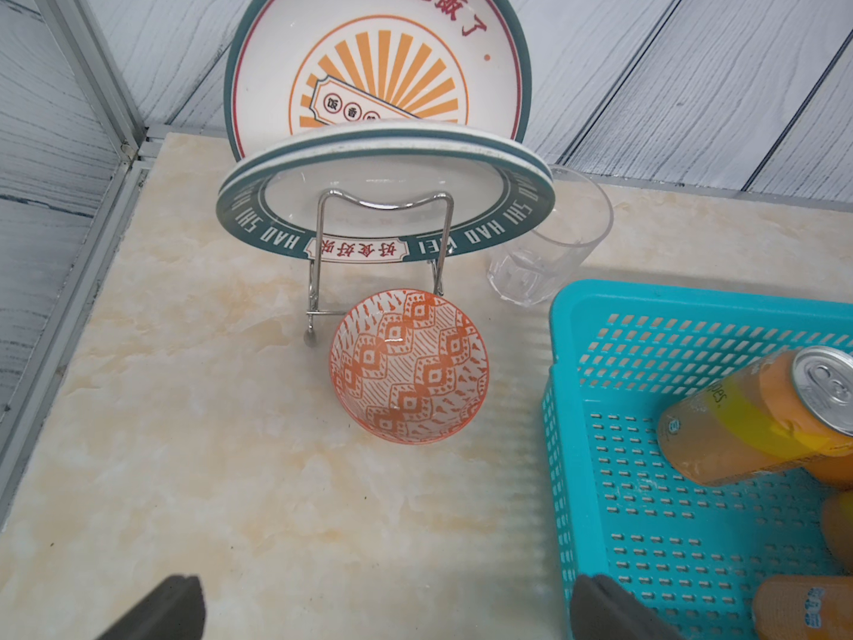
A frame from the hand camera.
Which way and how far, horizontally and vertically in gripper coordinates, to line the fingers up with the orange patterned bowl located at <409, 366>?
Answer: Right: 2.9 cm, then down: 6.9 cm.
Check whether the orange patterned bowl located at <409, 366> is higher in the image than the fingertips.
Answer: Yes.
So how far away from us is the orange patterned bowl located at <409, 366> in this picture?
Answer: 33.4 cm.
